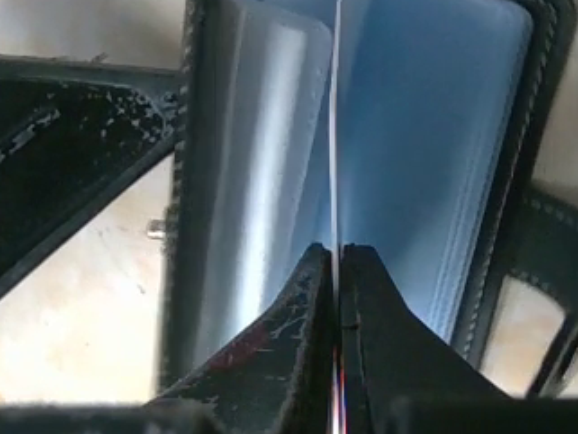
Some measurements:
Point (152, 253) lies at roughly 23.4 cm from the camera.
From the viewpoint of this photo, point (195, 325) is 20.6 cm away.
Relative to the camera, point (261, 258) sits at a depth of 18.3 cm.
